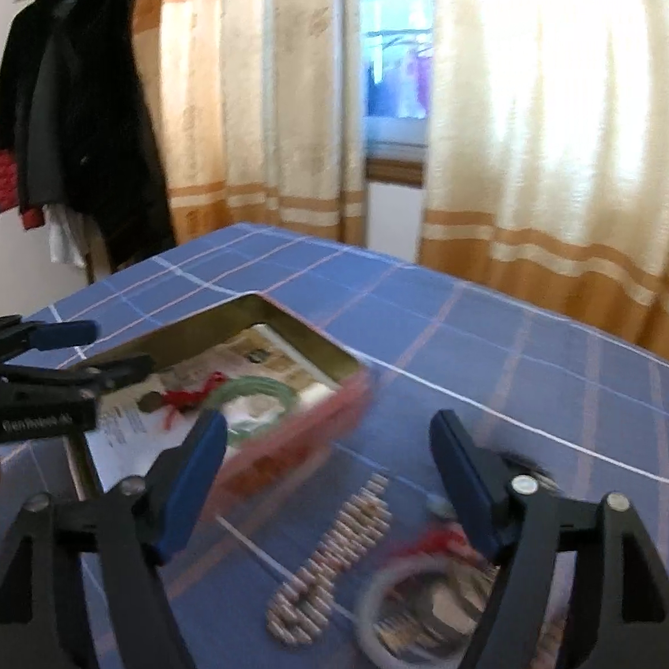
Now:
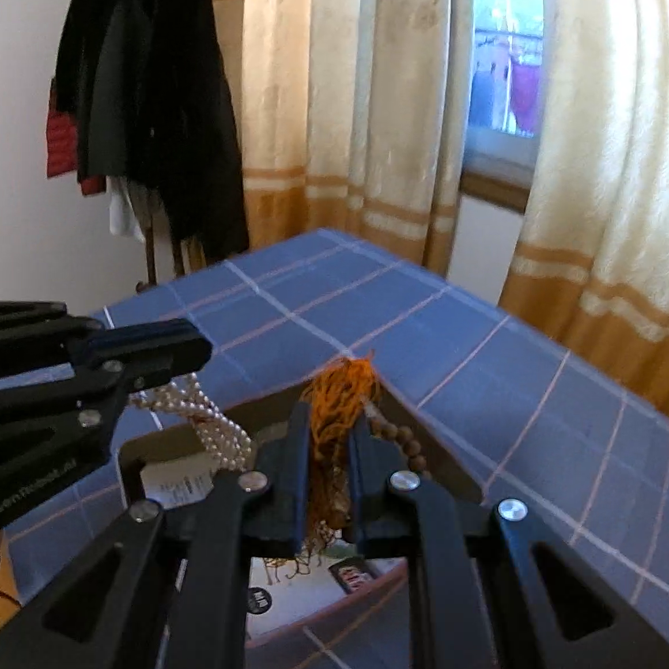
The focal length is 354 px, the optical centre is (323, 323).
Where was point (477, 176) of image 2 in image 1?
[382, 161]
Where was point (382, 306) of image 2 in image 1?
[286, 268]
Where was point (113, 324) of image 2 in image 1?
[59, 318]
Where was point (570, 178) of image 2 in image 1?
[462, 144]
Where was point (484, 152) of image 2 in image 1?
[386, 140]
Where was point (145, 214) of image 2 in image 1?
[83, 240]
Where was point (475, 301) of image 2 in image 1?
[373, 254]
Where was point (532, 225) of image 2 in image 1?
[433, 192]
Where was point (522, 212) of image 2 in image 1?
[422, 183]
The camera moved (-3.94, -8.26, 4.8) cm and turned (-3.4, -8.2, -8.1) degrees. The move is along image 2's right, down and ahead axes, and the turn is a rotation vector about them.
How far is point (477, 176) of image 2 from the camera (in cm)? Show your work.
Match in image 1: (382, 161)
Lens distortion: too large to triangulate
Depth by eye ≈ 71.8 cm
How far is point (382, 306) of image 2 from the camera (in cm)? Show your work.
Match in image 1: (286, 268)
Lens distortion: small
With the camera's turn undone = (286, 268) rotated by (3.4, 8.2, 8.1) degrees = (346, 245)
Disparity in y = 245 - 306 = -61 px
Pixels from centre = 245 - 323 = -78 px
Depth = (focal length * move down - pixels from centre * move ahead) / disparity = (354 * (-8.26) - (-78) * 4.8) / (-61) = (-2924.04 - (-374.4)) / (-61) = -2549.64 / (-61) = 41.8 cm
